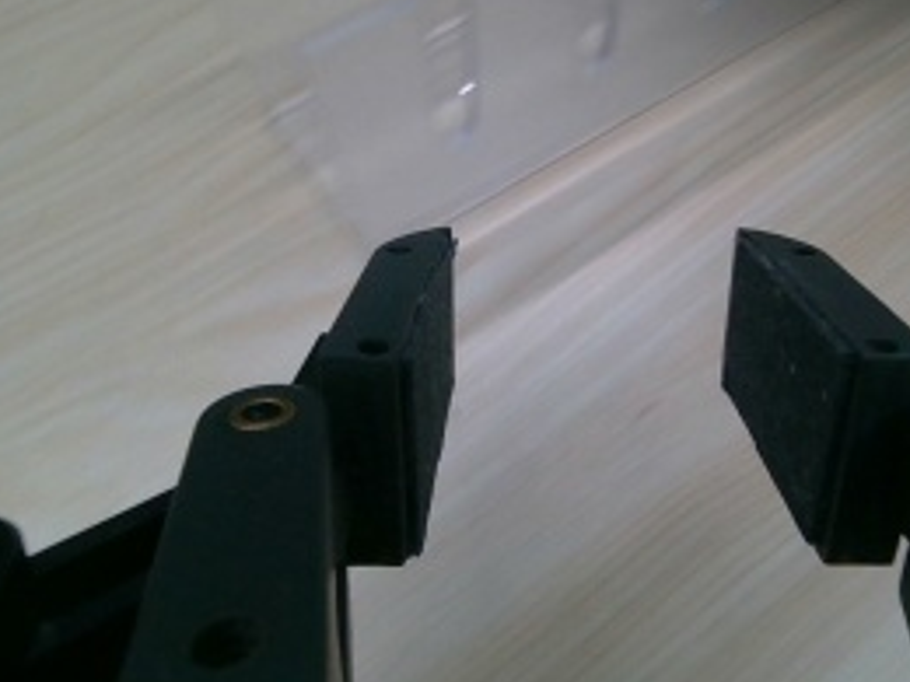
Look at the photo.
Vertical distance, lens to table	0.160 m.
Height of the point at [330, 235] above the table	0.000 m.
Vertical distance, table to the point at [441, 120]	0.038 m.
